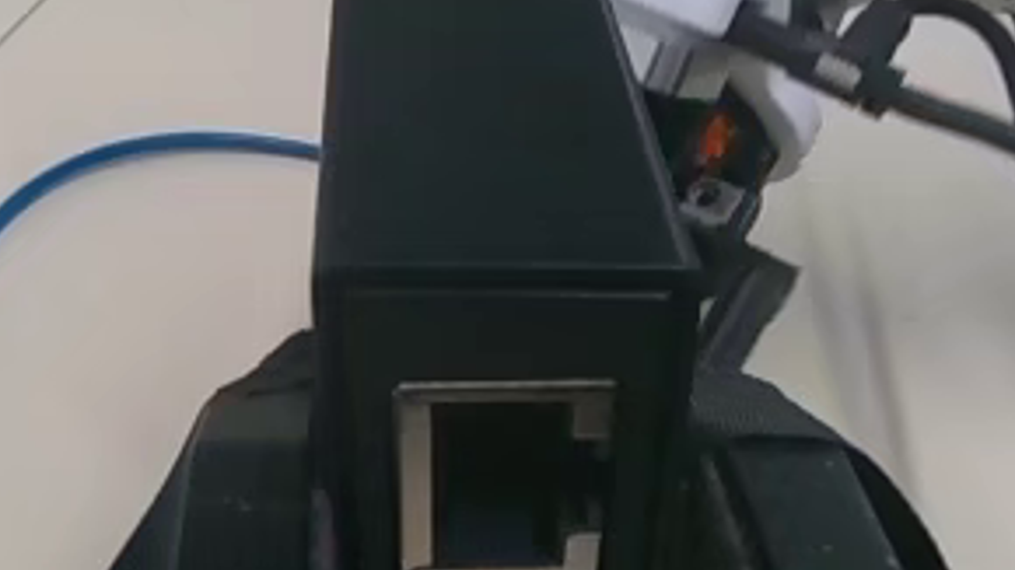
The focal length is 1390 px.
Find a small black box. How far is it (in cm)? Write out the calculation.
Location: (509, 274)
Edge pixels: (316, 424), (684, 424)
Size in the image = 684 - 316 = 368 px
Real size ≈ 2.0 cm
Distance = focal length · real size / size in the image = 1390 · 2.0 / 368 = 7.6 cm
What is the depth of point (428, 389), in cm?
7.2
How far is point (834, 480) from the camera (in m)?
0.073
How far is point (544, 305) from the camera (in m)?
0.069
